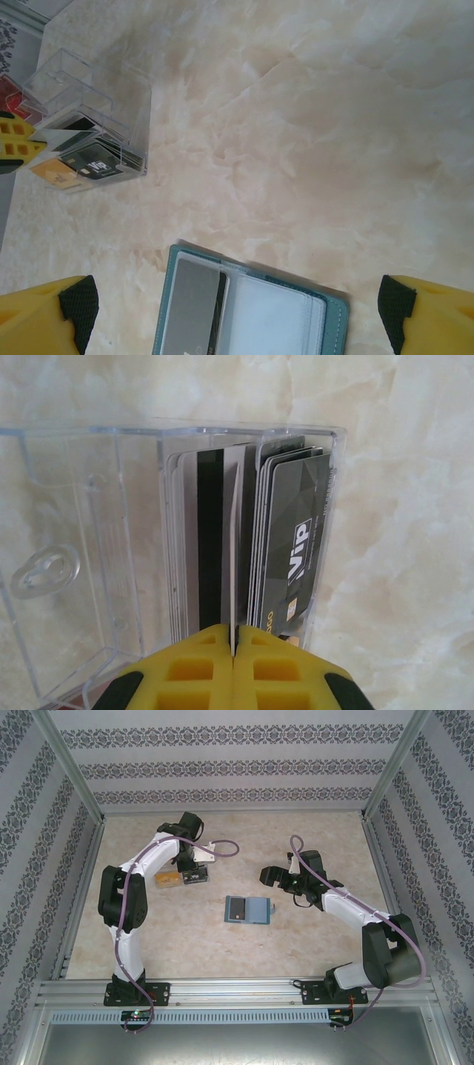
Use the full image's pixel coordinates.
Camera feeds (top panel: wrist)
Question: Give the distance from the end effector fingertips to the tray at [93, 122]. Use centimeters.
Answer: I'd put it at 25.5cm.

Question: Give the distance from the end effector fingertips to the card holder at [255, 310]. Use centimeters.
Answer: I'd put it at 12.1cm.

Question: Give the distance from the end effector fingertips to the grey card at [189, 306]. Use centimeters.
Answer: I'd put it at 16.3cm.

